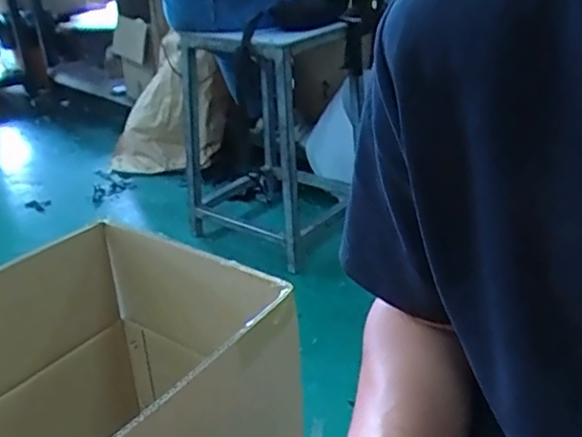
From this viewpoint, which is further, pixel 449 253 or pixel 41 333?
pixel 41 333

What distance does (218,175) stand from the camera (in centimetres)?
202.6

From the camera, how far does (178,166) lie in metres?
2.099

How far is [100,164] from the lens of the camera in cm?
208.7

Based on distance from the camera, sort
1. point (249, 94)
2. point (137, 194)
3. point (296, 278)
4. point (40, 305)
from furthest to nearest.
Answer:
point (137, 194) → point (249, 94) → point (296, 278) → point (40, 305)

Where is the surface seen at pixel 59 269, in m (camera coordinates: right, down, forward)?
(-0.265, 0.058, 0.683)

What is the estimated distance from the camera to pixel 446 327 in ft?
1.445

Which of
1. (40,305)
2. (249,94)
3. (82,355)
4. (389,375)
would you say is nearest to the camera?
(389,375)

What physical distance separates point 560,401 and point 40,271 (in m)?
0.556

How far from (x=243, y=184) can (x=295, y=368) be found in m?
1.245

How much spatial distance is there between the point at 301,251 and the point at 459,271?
3.996 feet

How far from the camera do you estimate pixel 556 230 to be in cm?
26.9

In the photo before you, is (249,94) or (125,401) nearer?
(125,401)

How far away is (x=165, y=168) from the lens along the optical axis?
2.129 m

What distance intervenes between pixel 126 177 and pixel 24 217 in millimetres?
359

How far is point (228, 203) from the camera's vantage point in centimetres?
177.8

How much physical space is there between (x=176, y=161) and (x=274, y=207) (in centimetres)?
48.2

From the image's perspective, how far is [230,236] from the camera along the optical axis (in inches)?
65.58

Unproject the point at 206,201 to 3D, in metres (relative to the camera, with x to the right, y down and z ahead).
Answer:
(-0.243, -0.048, 1.718)

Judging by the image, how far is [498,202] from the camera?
286 mm

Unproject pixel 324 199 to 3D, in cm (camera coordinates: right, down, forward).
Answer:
(10.2, -5.6, 179.9)

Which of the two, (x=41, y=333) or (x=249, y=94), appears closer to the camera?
(x=41, y=333)

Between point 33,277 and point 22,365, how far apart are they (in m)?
0.113
